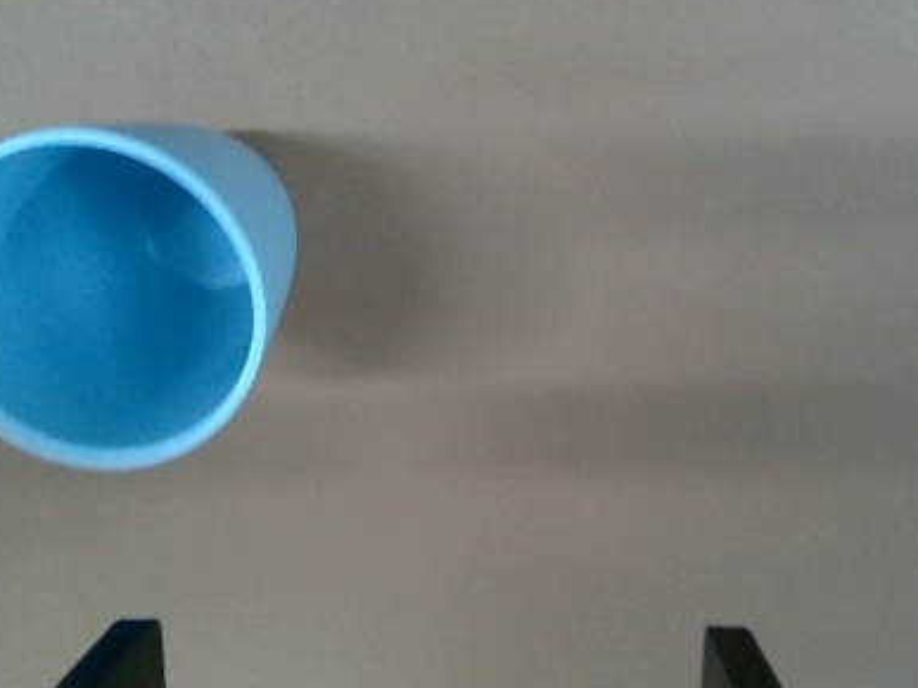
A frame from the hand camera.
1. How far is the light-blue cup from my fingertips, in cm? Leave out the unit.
17.2
